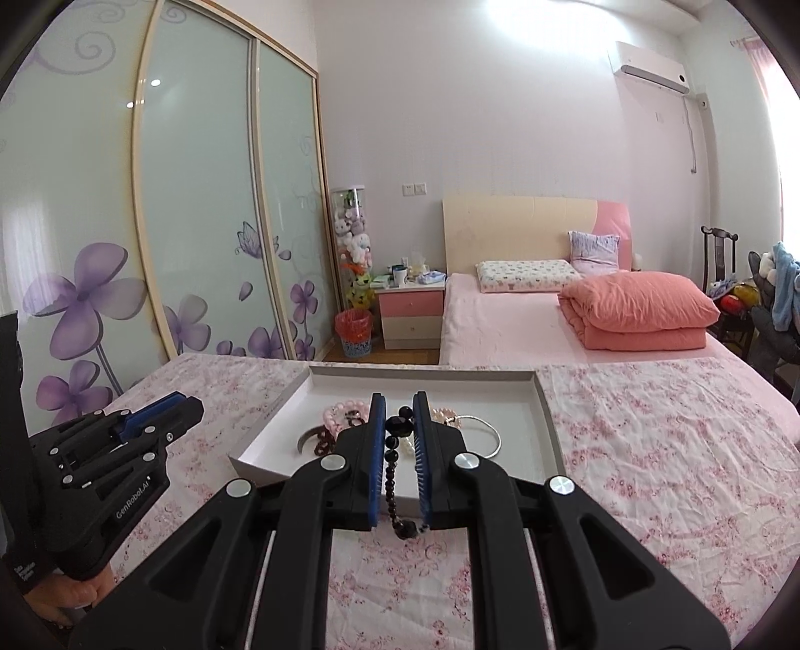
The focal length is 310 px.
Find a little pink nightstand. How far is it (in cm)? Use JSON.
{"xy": [412, 310], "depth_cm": 209.1}
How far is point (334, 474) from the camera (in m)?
0.07
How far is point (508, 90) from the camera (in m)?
1.71
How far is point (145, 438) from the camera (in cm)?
11.2
